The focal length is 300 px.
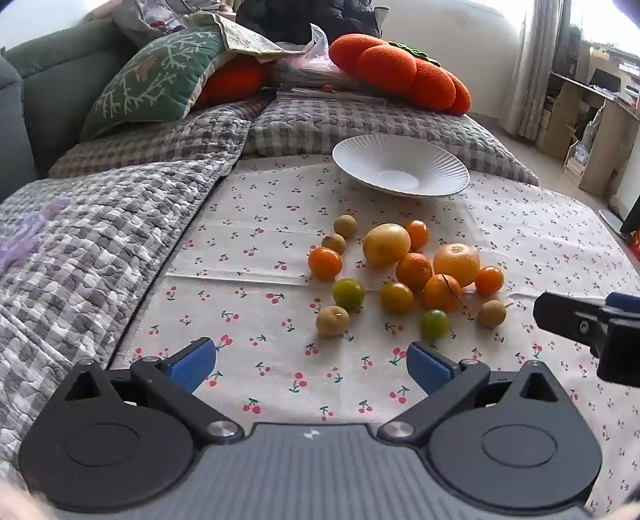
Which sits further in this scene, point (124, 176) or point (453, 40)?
point (453, 40)

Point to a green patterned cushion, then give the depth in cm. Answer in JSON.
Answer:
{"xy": [155, 80], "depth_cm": 43.7}

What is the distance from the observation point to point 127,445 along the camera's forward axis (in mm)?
47

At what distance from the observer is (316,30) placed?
0.602m

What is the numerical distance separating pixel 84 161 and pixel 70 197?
258 mm

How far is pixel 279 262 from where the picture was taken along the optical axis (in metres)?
0.324

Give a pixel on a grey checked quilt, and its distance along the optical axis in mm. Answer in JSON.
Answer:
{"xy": [120, 207], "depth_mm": 302}

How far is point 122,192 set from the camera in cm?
32.5

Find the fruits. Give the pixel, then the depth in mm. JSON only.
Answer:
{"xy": [404, 272], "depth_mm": 280}

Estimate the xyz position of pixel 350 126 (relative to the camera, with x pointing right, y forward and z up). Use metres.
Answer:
(0.070, 0.489, 0.264)

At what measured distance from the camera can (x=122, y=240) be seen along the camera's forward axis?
11.02 inches

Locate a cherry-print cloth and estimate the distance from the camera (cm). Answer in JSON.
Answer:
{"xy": [279, 400], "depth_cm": 21.4}

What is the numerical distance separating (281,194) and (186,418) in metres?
0.389

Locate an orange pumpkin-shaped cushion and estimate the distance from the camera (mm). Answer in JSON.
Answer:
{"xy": [400, 74], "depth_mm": 492}

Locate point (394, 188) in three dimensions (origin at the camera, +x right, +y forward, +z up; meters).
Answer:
(0.123, 0.420, 0.125)

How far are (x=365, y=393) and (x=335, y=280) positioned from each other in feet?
0.405

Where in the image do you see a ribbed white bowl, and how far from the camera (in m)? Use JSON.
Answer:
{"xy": [400, 165], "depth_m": 0.463}

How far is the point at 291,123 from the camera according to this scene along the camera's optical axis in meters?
0.486

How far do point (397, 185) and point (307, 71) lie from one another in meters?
0.438

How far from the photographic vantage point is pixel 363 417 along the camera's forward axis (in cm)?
20.3

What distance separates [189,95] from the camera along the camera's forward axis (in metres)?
0.464

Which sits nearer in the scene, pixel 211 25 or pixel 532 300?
pixel 532 300

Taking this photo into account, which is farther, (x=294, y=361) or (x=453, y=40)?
(x=453, y=40)
